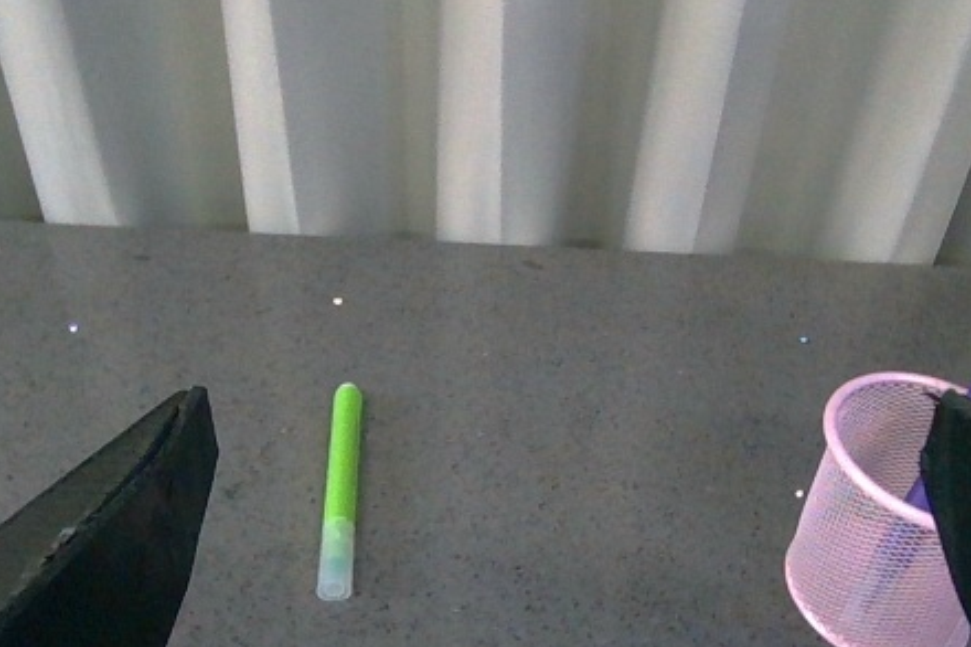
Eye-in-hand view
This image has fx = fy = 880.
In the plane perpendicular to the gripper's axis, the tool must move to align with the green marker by eight centimetres to the left and twenty-six centimetres down.
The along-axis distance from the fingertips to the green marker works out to twenty-five centimetres.
